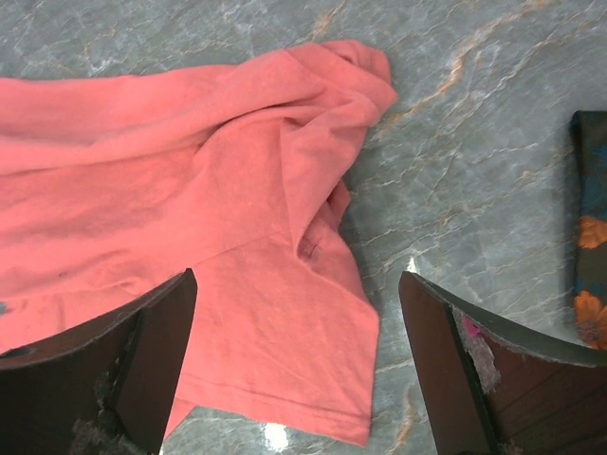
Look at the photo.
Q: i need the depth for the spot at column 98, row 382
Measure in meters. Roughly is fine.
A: 0.08 meters
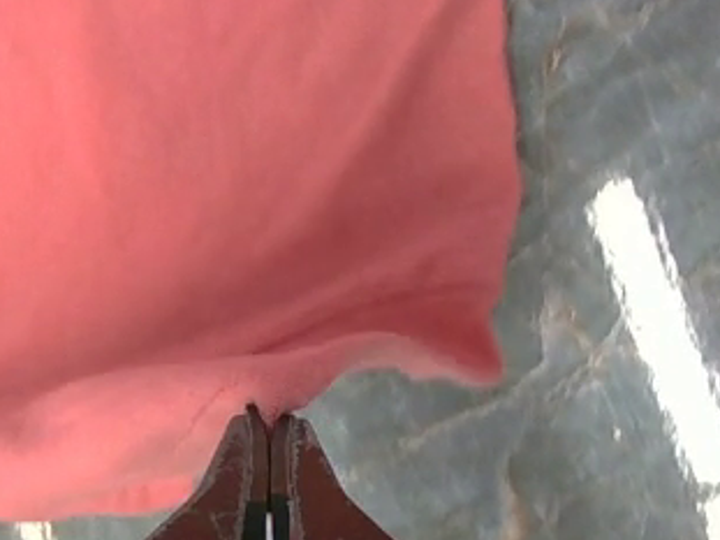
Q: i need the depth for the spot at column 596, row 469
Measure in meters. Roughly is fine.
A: 0.31 meters
